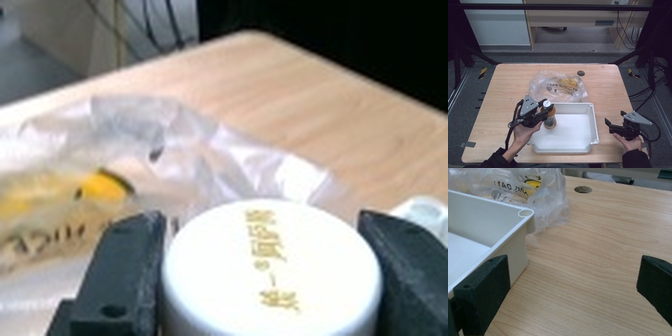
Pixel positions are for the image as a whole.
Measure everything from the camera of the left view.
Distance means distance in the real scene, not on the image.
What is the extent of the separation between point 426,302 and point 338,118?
1.603 feet

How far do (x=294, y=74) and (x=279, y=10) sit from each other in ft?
3.346

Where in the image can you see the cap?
(273, 287)

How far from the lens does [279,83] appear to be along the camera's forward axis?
0.607m

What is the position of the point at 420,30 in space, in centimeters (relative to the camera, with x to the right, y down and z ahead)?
(43.6, -30.5, 147.4)

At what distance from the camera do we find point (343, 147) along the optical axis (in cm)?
51.6

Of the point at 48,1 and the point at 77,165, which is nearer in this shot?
the point at 77,165

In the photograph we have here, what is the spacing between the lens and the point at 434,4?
1423mm

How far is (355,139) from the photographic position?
52.8 centimetres

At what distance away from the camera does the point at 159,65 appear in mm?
625

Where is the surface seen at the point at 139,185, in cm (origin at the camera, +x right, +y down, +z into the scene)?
(-5.1, 1.1, 38.1)

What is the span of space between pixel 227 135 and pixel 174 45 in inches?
64.38

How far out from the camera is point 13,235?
0.364m

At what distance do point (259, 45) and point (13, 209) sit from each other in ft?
1.254

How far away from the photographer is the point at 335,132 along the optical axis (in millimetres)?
533

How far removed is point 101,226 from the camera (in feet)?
1.251
